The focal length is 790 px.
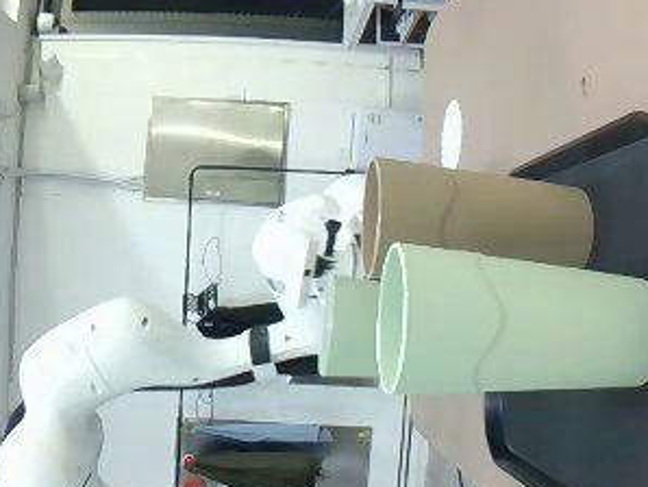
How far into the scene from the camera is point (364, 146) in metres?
4.51

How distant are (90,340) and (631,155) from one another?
0.66m

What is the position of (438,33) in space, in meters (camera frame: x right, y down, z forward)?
(0.159, -0.290, 1.060)

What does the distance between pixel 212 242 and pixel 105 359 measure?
3520mm

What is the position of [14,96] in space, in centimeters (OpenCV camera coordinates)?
(-183.8, -92.4, 445.7)

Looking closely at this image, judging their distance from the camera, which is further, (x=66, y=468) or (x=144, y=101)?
(x=144, y=101)

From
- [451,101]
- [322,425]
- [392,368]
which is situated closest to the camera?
[392,368]

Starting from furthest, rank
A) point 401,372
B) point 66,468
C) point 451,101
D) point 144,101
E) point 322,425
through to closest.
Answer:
point 144,101 → point 322,425 → point 451,101 → point 66,468 → point 401,372

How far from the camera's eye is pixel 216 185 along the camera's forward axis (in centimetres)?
445.7

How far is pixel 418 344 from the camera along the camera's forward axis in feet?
1.33

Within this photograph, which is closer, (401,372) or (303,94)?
(401,372)

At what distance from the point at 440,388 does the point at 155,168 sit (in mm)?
4212

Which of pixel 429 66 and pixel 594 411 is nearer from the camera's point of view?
pixel 594 411

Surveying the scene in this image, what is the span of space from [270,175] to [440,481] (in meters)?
1.93

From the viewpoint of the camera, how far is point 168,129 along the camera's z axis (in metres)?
4.52

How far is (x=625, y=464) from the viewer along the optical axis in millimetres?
453

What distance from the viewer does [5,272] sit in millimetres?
4204

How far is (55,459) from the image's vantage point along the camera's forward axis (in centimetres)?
88.2

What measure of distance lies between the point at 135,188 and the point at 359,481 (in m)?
2.09

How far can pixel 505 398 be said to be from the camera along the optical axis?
27.56 inches

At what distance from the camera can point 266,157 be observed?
14.726ft

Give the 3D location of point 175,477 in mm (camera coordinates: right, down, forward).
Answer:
(-813, 1280, 4141)

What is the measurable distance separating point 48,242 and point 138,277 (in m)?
0.59
